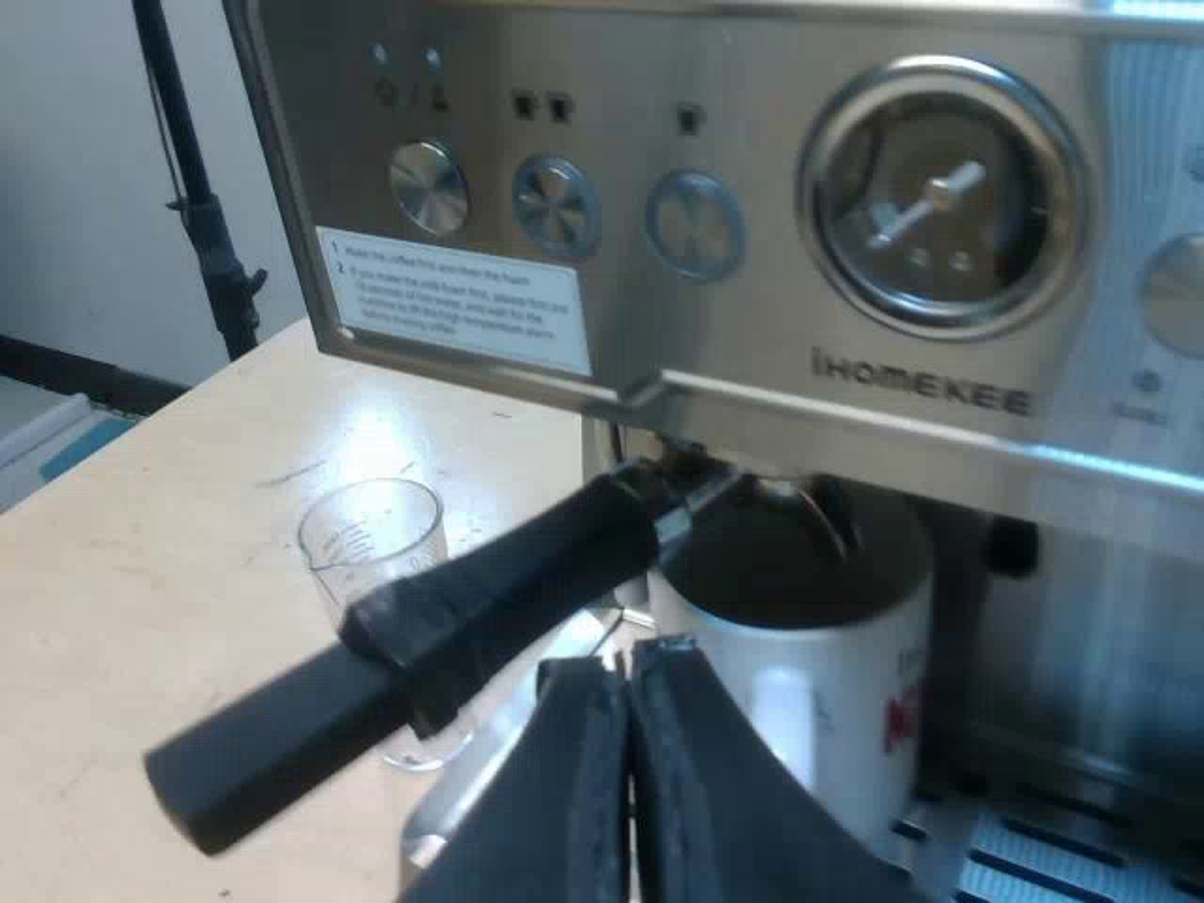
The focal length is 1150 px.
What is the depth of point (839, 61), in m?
0.183
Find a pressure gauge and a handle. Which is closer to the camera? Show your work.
Pressure gauge: pixel (943, 215), depth ~ 18.9 cm
Handle: pixel (437, 631), depth ~ 23.9 cm
Comparison: 18.9 < 23.9
Closer: pressure gauge
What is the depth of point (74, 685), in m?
0.525
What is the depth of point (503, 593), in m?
0.249
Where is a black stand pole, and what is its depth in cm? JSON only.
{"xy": [232, 290], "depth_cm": 134.9}
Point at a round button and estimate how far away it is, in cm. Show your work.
Position in the image: (424, 174)
Opposite edges: (408, 143), (452, 232)
Size in pixels = sqrt((452 - 408)**2 + (232 - 143)**2) = 99 px
True size ~ 2.0 cm
Depth = focal length * true size / size in pixels = 1150 * 2.0 / 99 = 23.2 cm
